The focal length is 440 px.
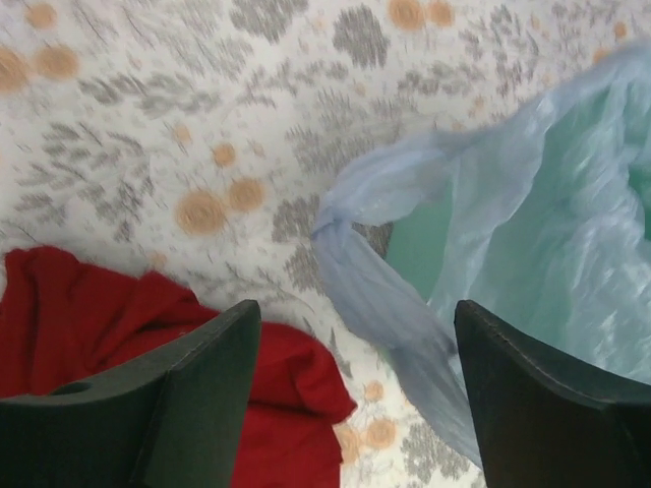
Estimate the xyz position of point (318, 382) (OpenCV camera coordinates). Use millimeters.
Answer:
(-5, 117, 370)

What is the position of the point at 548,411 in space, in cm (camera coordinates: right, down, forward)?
(3.8, 2.9, 7.1)

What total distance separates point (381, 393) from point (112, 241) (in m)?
0.265

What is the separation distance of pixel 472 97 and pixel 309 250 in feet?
0.785

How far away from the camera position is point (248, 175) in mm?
391

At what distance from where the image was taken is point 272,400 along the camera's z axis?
1.198ft

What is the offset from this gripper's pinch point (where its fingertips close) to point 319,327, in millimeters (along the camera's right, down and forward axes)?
(-16, 55, 245)

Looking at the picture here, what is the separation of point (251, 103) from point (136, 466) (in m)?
0.367

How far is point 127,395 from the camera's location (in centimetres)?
6.8

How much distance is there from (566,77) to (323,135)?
30.1cm

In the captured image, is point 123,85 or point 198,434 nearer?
point 198,434

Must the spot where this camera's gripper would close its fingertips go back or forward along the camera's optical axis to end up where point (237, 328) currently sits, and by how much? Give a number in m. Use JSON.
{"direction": "back", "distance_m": 0.028}

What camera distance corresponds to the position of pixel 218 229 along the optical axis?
15.03 inches

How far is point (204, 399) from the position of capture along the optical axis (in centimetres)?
9.7

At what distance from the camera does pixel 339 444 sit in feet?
1.157

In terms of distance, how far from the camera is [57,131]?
0.362m

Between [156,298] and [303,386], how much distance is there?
0.447ft

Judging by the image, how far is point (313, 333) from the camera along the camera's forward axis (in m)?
0.392

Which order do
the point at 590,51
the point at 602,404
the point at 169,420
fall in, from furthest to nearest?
1. the point at 590,51
2. the point at 169,420
3. the point at 602,404

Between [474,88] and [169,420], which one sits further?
[474,88]

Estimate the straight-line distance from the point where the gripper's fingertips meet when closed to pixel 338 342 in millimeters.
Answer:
257

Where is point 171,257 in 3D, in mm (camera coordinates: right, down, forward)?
(-125, 11, 371)

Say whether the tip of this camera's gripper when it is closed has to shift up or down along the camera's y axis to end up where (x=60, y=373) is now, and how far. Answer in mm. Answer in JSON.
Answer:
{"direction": "down", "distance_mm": 69}

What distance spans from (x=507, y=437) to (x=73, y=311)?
314 millimetres

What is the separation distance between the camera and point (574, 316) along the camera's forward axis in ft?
0.569

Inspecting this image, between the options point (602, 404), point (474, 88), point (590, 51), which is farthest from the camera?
point (590, 51)
